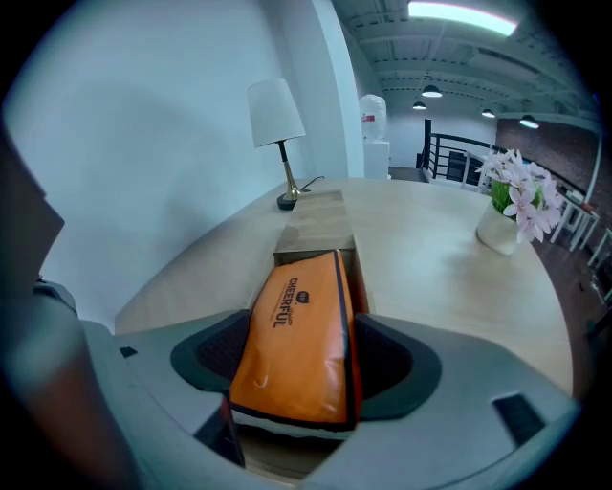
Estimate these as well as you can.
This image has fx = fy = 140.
[request] Locate the pack and estimate the distance from the camera (centimetres).
[reply] 299,335, 7.4 cm
[request] the spot at 260,332 further from lens than the spot at 287,236
[reply] no
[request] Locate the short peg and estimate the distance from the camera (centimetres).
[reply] not in frame
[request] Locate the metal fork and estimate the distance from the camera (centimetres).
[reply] not visible
[request] From this vantage point, how far off is the spot at 296,273?
[reply] roughly 11.8 cm
